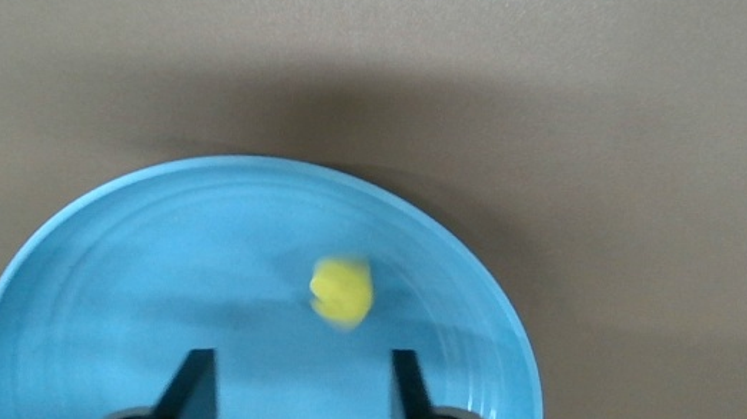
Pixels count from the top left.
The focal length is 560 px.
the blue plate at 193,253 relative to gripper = Left by 1.6 inches, up by 1.1 inches, forward by 1.3 inches
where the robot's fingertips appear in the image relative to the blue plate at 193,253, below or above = Below
